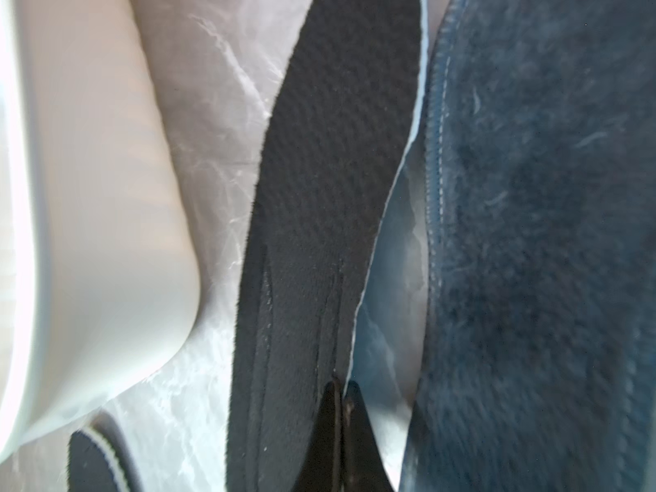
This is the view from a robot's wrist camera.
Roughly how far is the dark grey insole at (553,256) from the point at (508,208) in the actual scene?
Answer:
1.7 cm.
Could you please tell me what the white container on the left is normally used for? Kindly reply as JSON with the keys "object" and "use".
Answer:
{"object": "white container", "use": "holding or storing things"}
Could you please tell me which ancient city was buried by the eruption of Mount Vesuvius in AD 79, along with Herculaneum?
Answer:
The city of Pompeii was buried by that eruption.
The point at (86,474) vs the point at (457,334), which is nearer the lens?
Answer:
The point at (457,334).
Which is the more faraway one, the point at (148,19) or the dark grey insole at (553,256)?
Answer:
The point at (148,19).
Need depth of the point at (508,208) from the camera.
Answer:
8.0 cm.
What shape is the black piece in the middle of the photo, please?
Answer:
Long and narrow, with curved edges
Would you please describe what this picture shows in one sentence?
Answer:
A gripper's dark tips are at the edge of a thin black piece that looks like an insole, lying on a marble-patterned surface between a white container and a dark blue fuzzy item with stitching, with part of another dark piece at the lower left.
